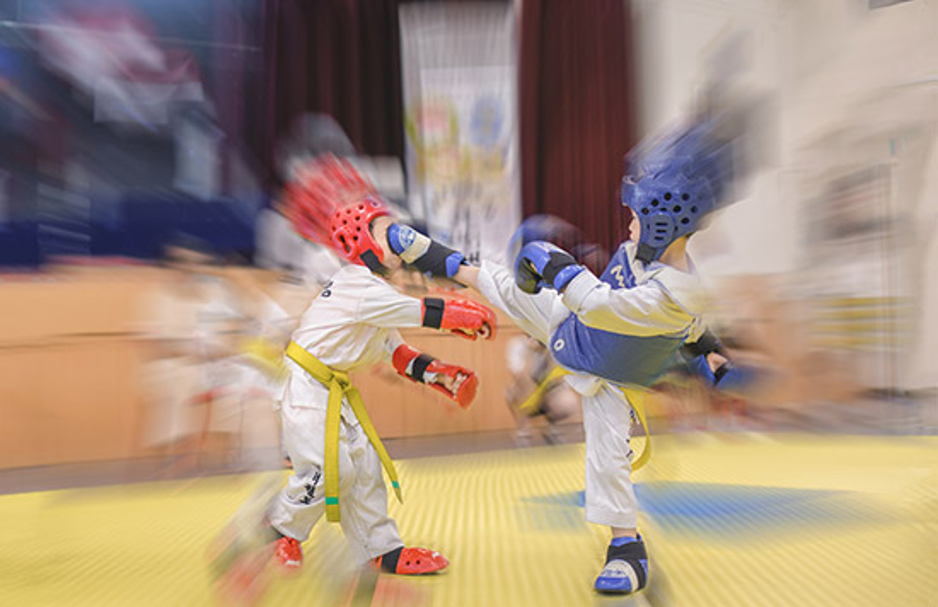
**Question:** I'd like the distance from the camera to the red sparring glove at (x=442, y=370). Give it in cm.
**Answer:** 273.7

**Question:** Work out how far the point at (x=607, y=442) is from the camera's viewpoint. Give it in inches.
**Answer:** 99.6

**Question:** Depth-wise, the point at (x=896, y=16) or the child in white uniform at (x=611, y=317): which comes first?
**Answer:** child in white uniform at (x=611, y=317)

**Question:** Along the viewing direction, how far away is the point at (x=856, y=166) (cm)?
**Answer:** 241.4

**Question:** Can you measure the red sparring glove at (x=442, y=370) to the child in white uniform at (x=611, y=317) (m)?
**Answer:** 0.623

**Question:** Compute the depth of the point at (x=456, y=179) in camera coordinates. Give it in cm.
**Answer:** 298.0

